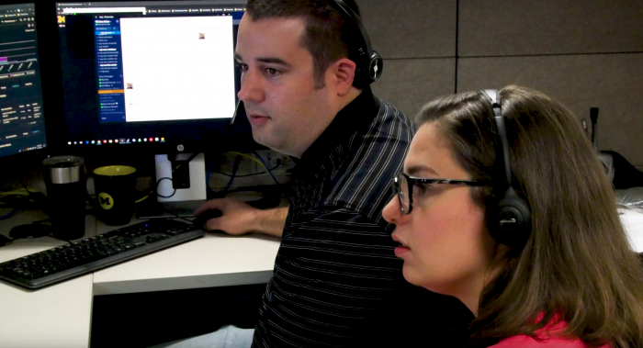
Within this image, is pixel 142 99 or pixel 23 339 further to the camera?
pixel 142 99

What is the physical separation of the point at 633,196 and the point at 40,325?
1.42m

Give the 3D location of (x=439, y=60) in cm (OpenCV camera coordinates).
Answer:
(34, -33, 184)

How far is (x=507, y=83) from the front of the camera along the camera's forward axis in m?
1.89

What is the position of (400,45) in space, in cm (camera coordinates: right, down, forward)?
(23, -36, 181)

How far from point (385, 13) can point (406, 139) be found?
72 cm

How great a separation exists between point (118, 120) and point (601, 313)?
1.25 meters

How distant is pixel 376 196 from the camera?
1.04m

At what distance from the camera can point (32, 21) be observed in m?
1.51

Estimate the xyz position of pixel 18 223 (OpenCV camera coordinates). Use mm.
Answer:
(-747, 122, 1578)

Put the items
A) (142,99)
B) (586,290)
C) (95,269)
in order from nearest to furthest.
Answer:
(586,290) → (95,269) → (142,99)

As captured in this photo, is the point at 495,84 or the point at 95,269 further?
the point at 495,84

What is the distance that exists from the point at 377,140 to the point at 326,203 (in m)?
0.17

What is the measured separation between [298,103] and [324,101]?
0.16ft

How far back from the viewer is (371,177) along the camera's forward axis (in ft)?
3.51

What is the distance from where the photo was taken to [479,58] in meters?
1.85

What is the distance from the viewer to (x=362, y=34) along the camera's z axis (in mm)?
1199

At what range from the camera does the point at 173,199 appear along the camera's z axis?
67.0 inches

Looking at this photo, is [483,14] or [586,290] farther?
[483,14]

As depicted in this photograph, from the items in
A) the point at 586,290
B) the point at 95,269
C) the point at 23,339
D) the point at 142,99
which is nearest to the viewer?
the point at 586,290

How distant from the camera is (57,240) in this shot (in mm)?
1473

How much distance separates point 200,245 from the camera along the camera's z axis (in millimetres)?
1447

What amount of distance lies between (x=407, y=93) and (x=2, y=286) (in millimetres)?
1154
